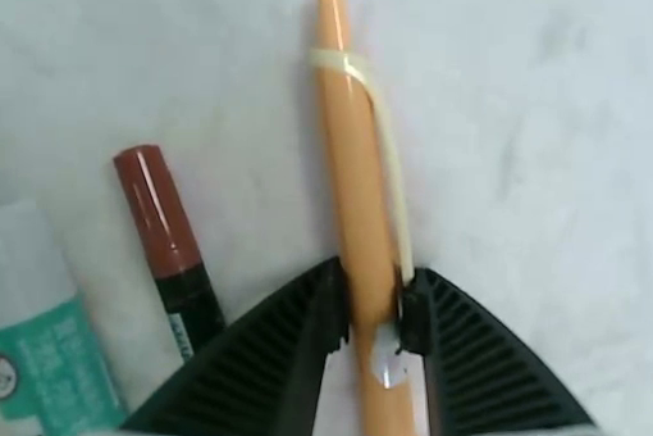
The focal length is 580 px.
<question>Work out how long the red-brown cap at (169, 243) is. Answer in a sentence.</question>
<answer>The estimate for the length of the red-brown cap at (169, 243) is 2.6 cm.</answer>
